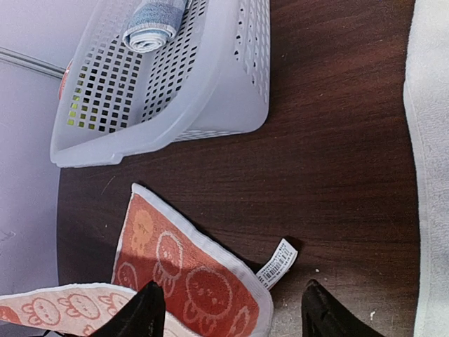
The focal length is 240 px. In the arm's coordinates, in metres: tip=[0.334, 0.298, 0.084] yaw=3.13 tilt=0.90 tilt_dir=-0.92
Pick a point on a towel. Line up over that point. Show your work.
Towel: pixel (155, 24)
Spot straight below the gripper: (296, 267)
Error right in the image: about -0.119 m
Error up in the image: about 0.253 m
Image right, in the arm's axes = (cos(yaw), sin(yaw)) = (cos(3.13), sin(3.13)) = (-1.000, 0.012)
Image up, in the arm's axes = (-sin(yaw), cos(yaw)) = (-0.012, -1.000)
Move = error right * image right + error up * image up = -0.119 * (-1.000, 0.012) + 0.253 * (-0.012, -1.000) = (0.116, -0.254) m
Goal = tip + move = (0.334, 0.298) + (0.116, -0.254) = (0.450, 0.044) m
Distance to move = sqrt(0.116^2 + (-0.254)^2) = 0.279 m
Lined up before moving (within 0.02 m)? 0.279 >= 0.02, so no
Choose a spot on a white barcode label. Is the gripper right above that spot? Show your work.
White barcode label: pixel (283, 259)
Spot straight below the gripper: (296, 267)
Error right in the image: about -0.007 m
Error up in the image: about 0.007 m
Image right, in the arm's axes = (cos(yaw), sin(yaw)) = (cos(3.13), sin(3.13)) = (-1.000, 0.012)
Image up, in the arm's axes = (-sin(yaw), cos(yaw)) = (-0.012, -1.000)
Move = error right * image right + error up * image up = -0.007 * (-1.000, 0.012) + 0.007 * (-0.012, -1.000) = (0.007, -0.007) m
Goal = tip + move = (0.334, 0.298) + (0.007, -0.007) = (0.341, 0.291) m
Distance to move = sqrt(0.007^2 + (-0.007)^2) = 0.010 m
Lined up (within 0.02 m)? 0.010 < 0.02, so yes
